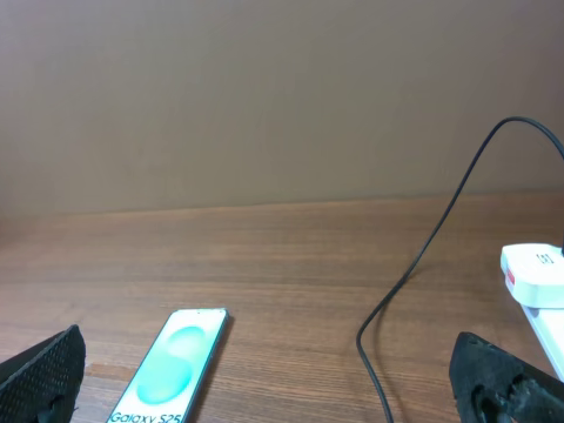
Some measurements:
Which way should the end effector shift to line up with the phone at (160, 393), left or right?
left
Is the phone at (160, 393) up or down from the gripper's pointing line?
down
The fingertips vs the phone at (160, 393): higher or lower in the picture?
higher
